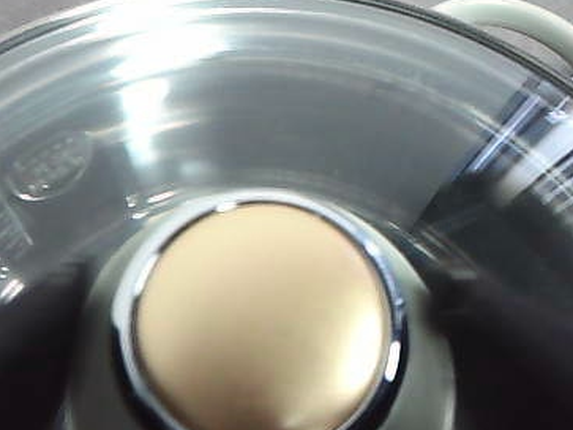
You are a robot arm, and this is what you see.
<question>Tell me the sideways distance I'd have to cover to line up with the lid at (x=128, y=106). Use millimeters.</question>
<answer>left 38</answer>
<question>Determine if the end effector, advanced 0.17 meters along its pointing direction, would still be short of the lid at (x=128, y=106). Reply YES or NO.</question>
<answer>NO</answer>
